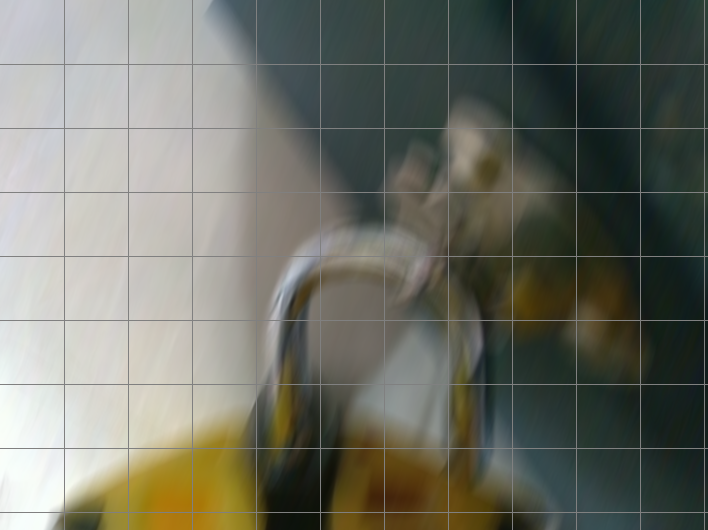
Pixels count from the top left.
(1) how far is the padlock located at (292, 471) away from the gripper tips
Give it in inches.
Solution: 0.9 inches
